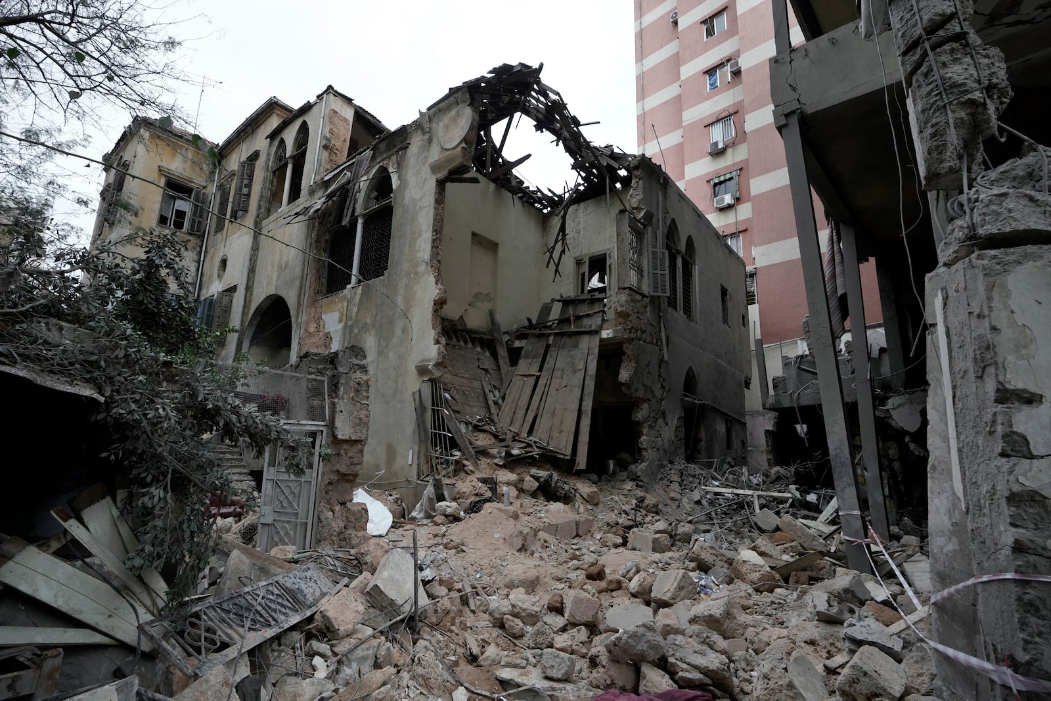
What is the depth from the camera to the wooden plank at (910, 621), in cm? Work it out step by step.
Edges: (889, 632), (929, 609)
True size parallel to the image plane: about 31.3 cm
Apparent size = sqrt((929 - 889)^2 + (632 - 609)^2) = 46 px
Focal length: about 550 px
Depth = focal length * true size / apparent size = 550 * 31.3 / 46 = 374.2 cm
